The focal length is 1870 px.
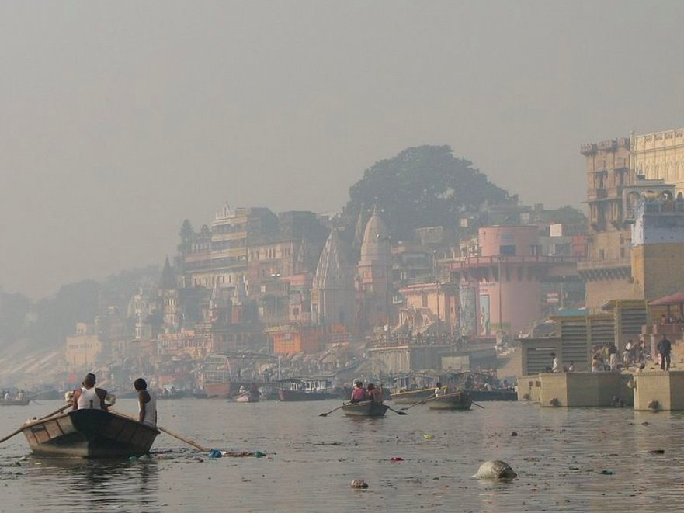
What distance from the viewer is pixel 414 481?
2539cm

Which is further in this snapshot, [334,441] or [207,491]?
[334,441]

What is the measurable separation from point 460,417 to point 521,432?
2050cm

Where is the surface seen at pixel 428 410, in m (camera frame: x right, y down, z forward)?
(3.62, 6.44, 77.96)

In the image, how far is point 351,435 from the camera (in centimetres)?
4735

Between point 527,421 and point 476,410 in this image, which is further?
point 476,410

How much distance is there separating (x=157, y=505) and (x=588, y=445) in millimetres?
15157

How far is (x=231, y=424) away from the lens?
67.5 m

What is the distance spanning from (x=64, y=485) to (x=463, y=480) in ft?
18.5

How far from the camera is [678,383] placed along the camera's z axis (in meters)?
50.8

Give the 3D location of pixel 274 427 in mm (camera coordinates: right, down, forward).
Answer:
(-2195, 5551, 60848)

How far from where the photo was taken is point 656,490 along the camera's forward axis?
71.5 feet

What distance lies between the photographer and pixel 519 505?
20.3 metres

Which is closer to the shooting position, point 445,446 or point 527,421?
point 445,446

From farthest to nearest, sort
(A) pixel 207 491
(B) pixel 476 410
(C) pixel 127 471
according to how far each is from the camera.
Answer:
(B) pixel 476 410 > (C) pixel 127 471 > (A) pixel 207 491

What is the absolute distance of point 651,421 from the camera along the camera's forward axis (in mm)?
45650

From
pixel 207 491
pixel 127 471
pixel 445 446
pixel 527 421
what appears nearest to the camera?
pixel 207 491

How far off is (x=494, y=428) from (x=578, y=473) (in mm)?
23460

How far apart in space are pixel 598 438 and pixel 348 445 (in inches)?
212

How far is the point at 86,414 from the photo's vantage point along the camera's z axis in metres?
31.1

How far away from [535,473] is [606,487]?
3.48 metres

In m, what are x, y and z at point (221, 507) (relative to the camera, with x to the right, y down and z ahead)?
(-1.38, 2.89, 21.50)

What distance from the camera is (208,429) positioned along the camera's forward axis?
203 ft
